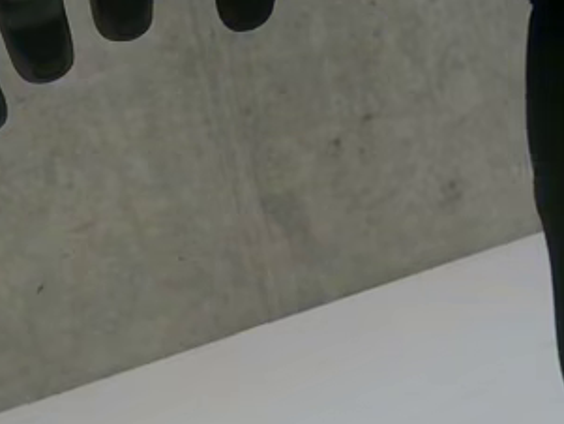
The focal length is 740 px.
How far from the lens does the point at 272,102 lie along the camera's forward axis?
0.713 metres

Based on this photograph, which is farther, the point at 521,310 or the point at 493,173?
the point at 493,173

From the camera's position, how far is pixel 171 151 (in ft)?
2.257

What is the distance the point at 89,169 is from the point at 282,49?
0.210 m

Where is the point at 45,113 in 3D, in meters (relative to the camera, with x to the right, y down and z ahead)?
(-0.205, -0.084, 0.651)

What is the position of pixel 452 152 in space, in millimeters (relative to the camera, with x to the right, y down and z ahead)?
(176, -59, 776)

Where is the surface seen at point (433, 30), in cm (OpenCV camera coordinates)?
(14.9, -17.5, 75.4)

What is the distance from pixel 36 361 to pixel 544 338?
0.451 metres

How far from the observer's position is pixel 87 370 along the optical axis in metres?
0.682

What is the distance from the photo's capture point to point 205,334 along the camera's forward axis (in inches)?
28.08

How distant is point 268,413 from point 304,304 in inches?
7.31

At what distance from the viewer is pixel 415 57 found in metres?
0.751

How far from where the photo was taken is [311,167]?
731 mm

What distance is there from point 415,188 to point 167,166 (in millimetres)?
255

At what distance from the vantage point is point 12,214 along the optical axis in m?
0.650

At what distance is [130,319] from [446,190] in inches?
13.79

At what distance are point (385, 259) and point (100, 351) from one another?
0.991 feet

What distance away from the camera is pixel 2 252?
2.136 feet

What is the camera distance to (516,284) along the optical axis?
0.702m

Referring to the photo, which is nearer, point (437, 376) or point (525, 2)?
point (437, 376)
